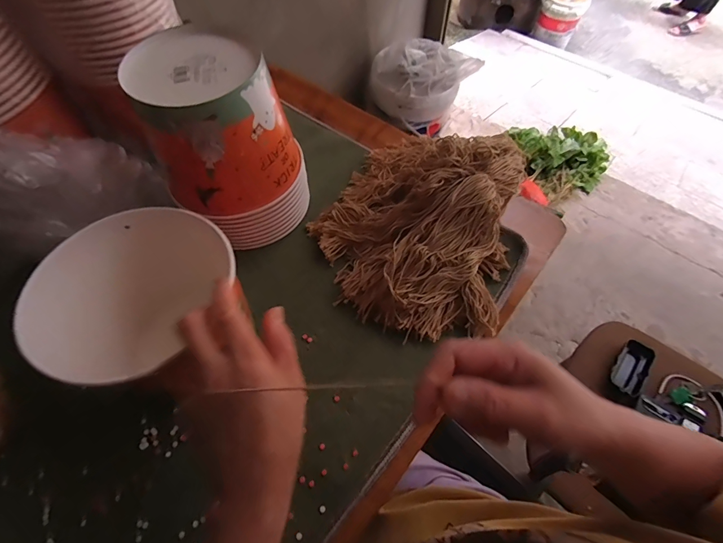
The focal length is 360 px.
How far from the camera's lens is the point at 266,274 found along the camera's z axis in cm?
45.8

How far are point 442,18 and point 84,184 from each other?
4.682 ft

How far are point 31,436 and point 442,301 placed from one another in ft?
1.438

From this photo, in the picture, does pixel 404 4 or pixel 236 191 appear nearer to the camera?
pixel 236 191

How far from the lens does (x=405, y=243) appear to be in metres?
0.412

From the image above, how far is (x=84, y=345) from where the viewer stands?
0.960ft

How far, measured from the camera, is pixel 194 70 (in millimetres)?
349

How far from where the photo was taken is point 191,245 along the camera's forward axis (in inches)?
14.96

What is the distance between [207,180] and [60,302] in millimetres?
167

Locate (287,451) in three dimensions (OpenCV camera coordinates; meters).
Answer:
(-0.048, 0.118, 0.238)

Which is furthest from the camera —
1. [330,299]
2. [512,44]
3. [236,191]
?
[512,44]

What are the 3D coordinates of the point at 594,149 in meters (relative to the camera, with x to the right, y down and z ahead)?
(0.894, -0.468, 1.389)

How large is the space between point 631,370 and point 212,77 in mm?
824

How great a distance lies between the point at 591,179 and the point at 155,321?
1577 mm

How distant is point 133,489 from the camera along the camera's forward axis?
34.1 cm

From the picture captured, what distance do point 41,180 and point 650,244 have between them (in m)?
1.641

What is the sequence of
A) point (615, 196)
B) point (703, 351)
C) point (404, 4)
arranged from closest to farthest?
point (703, 351) < point (404, 4) < point (615, 196)

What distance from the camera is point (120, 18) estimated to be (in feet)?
1.261

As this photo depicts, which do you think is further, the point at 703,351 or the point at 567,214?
the point at 567,214

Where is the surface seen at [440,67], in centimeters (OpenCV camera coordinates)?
(25.8, -66.4, 118.1)

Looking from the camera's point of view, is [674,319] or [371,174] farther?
[674,319]

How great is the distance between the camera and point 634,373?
0.682m

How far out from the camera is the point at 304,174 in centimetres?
47.6
